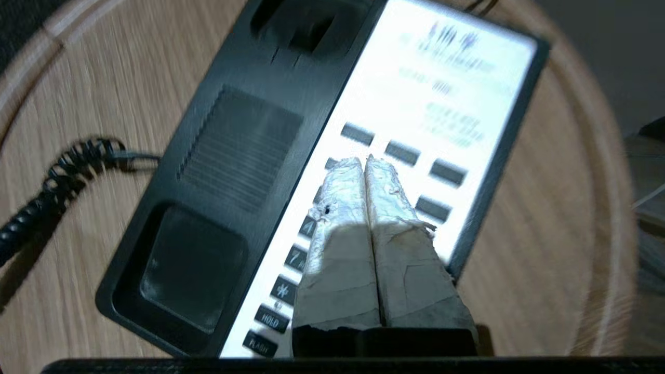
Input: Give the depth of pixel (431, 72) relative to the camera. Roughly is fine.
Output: 16 centimetres
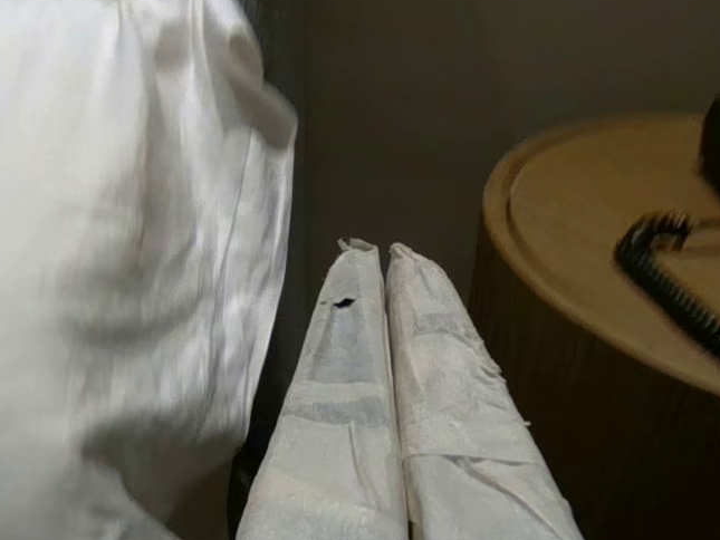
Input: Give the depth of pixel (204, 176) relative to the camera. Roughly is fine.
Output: 43 centimetres
